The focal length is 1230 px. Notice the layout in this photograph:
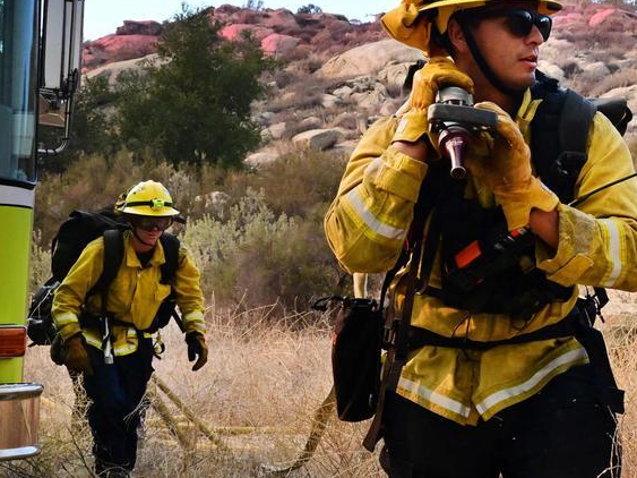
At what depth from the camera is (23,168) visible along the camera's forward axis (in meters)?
5.01

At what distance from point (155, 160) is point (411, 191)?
23.3 metres

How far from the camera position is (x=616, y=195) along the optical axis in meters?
2.92

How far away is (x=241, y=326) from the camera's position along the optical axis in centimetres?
1149

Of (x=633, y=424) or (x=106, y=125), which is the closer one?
(x=633, y=424)

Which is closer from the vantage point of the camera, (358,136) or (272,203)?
(272,203)

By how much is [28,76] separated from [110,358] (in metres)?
2.08

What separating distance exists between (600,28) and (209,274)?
1225 inches

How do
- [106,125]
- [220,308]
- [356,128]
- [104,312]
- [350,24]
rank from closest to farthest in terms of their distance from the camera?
[104,312] → [220,308] → [106,125] → [356,128] → [350,24]

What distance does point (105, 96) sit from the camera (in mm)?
30322

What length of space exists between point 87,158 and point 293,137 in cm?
1132

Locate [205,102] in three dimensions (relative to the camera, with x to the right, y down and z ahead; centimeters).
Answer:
(-256, -310, 2816)

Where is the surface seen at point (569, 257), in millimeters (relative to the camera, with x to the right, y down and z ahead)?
(553, 42, 2689)

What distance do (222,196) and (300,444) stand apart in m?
14.4

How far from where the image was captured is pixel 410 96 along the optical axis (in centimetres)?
291

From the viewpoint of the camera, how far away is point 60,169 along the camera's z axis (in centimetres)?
2520

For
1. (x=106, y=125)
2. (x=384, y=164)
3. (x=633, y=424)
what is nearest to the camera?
(x=384, y=164)

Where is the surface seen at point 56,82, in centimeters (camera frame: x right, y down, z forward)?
(-107, -64, 511)

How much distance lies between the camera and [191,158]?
88.0ft

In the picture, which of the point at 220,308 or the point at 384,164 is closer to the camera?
the point at 384,164

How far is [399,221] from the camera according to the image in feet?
9.25

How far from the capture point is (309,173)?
20.1 m

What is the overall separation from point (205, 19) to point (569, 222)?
2785 cm
